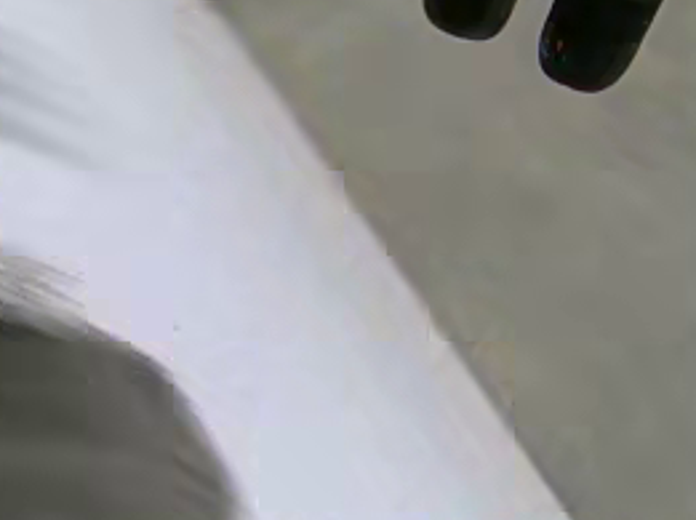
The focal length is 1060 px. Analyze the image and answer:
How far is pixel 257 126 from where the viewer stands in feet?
2.44

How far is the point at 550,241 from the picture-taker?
2.384ft

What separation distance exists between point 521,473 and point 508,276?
0.14 metres

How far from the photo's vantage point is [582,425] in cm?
69.0

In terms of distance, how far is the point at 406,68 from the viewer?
80.9cm

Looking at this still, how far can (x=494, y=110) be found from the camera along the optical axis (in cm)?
76.7

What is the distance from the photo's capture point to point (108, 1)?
0.67 metres

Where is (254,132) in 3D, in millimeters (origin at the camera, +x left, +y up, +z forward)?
(65, 88, 725)

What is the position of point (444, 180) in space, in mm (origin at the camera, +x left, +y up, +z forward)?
(-66, 57, 773)

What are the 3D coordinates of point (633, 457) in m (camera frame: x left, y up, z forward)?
(-0.170, -0.120, 0.672)

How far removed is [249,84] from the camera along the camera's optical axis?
81.4 centimetres

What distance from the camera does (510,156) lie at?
754 millimetres

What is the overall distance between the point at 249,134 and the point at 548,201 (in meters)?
0.20

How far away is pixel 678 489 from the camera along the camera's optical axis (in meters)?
0.66

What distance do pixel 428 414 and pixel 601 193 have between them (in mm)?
210

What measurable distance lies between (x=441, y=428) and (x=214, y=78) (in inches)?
11.70
